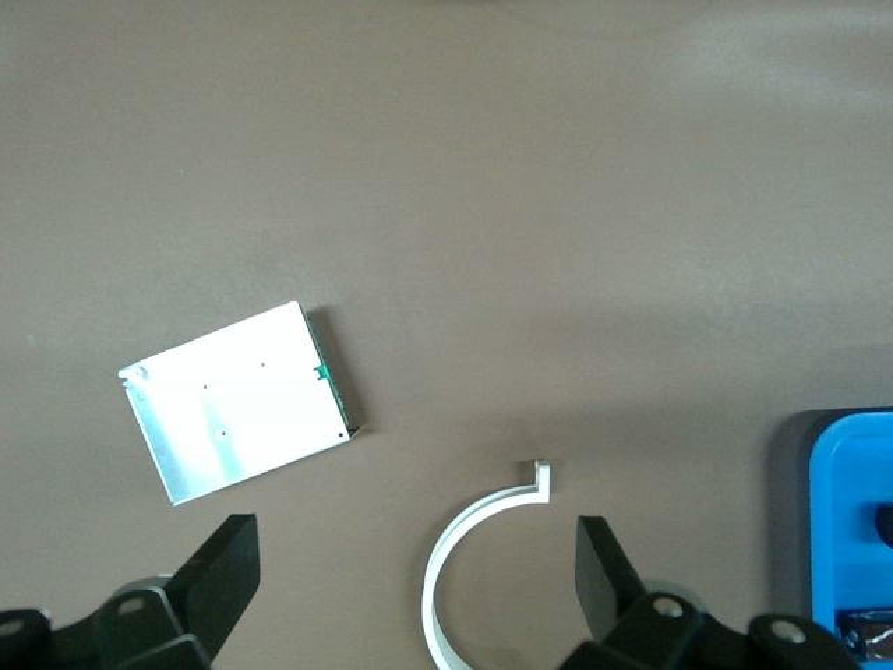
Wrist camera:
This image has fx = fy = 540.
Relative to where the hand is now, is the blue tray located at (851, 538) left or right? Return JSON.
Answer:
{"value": "right"}
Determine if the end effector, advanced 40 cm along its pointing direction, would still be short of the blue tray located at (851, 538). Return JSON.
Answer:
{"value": false}
